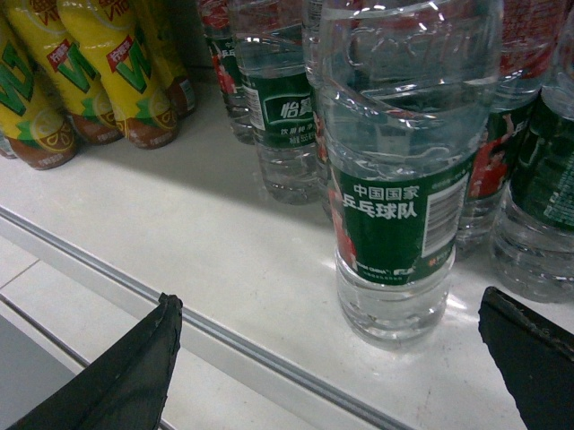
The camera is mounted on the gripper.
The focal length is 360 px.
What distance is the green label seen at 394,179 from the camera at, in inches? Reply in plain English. From the lens, the green label seen at 394,179 is about 4.6in away.
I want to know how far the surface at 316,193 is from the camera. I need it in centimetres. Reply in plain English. In this image, the depth of the surface at 316,193 is roughly 30.3cm.
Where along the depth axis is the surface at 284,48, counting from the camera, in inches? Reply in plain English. The depth of the surface at 284,48 is 8.9in.
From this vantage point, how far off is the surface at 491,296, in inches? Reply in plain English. The z-distance from the camera to the surface at 491,296 is 3.7in.
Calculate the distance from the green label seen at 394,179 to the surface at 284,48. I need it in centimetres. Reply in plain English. Going straight from the green label seen at 394,179 to the surface at 284,48 covers 14.9cm.
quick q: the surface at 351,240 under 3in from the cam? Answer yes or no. no
